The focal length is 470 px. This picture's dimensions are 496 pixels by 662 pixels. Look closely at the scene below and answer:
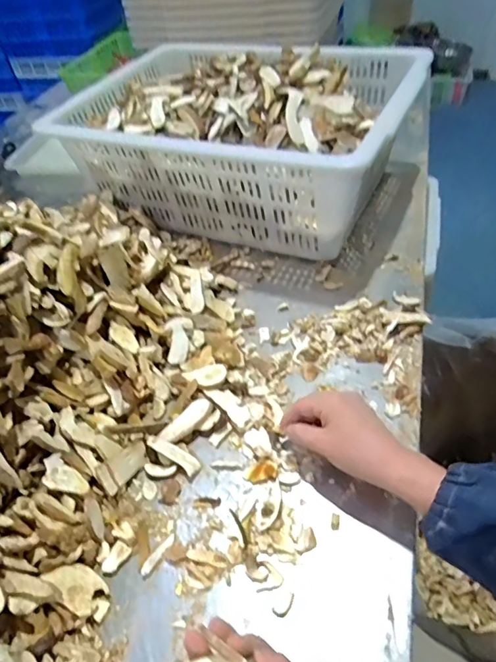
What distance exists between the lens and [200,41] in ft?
3.301

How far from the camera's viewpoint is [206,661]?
31.2cm

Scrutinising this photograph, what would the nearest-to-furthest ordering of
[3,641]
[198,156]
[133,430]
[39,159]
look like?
1. [3,641]
2. [133,430]
3. [198,156]
4. [39,159]

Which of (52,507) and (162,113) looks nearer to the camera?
(52,507)

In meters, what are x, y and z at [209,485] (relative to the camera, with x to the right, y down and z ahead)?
(-0.040, 0.160, 0.485)

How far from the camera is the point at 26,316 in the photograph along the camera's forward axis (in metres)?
0.473

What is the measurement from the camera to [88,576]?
0.420 m

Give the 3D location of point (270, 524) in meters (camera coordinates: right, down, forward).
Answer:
(0.021, 0.183, 0.443)

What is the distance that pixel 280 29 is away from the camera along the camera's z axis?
38.88 inches

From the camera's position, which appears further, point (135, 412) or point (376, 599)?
point (135, 412)

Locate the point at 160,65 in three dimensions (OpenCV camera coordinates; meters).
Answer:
(-0.187, -0.570, 1.004)

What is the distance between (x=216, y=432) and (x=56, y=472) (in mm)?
168

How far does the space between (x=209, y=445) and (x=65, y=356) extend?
19.2 centimetres

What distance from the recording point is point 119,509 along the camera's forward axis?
0.478 meters

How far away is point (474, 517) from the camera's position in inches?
14.07

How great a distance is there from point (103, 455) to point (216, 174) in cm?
41.5

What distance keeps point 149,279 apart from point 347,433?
333 mm

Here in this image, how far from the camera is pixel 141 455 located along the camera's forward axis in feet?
1.670

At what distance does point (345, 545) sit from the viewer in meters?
0.431

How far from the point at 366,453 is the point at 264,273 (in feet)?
1.230

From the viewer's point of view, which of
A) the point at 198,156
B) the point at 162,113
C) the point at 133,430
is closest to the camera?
the point at 133,430

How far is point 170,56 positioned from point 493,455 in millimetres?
1076
